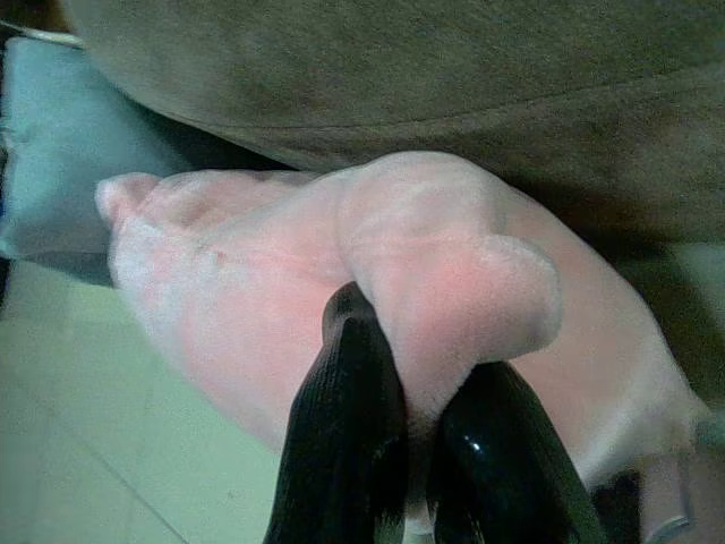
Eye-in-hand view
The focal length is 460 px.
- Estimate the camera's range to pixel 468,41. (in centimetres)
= 13.7
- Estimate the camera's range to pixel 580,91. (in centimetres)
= 14.7
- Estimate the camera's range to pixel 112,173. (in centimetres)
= 30.0
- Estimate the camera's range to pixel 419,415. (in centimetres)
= 6.3
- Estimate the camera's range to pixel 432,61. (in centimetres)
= 14.9
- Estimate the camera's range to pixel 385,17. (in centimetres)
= 13.9
